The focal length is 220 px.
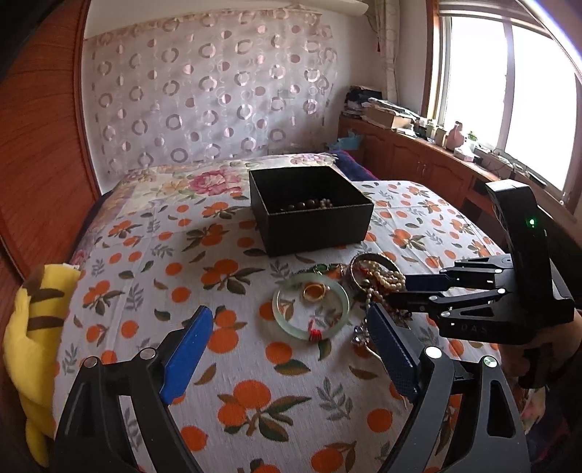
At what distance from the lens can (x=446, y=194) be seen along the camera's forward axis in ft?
3.805

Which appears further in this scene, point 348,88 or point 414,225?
point 348,88

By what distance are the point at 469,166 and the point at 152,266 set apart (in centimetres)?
148.8

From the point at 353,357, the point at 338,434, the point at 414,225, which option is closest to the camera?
the point at 338,434

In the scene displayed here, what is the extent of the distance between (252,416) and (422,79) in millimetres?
2324

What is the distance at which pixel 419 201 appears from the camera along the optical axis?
15.45 inches

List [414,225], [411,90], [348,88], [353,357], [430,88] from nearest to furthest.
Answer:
[353,357] → [414,225] → [430,88] → [411,90] → [348,88]

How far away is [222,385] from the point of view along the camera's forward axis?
140mm

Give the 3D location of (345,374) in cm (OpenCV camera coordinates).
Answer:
(4.3, 9.9, 15.1)

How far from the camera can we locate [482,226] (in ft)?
3.944

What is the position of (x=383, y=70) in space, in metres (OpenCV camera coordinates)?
(0.893, -1.709, 1.516)

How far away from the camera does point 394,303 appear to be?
188mm

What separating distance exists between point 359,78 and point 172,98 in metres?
1.821

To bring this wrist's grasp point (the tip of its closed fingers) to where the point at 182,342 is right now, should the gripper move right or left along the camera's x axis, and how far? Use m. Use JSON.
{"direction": "left", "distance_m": 0.044}

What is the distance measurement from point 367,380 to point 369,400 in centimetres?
1.7

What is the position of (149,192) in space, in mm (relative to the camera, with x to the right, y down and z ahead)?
(-689, -269, 914)

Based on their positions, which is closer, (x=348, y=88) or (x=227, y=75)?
(x=227, y=75)

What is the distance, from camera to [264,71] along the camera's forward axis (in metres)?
1.502

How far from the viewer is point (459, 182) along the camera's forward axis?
1030 millimetres

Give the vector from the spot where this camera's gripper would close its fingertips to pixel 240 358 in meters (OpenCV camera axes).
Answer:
(-0.039, 0.053, 0.029)

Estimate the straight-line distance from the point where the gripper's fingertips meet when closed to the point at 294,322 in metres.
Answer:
0.066

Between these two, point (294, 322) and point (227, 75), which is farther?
point (227, 75)

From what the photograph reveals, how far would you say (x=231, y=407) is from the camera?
127 millimetres

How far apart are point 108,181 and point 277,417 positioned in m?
2.346

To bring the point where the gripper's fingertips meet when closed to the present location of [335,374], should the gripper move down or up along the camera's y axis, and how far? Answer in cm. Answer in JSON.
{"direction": "down", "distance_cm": 6.4}

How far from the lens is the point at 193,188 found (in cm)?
98.9

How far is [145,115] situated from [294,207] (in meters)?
1.972
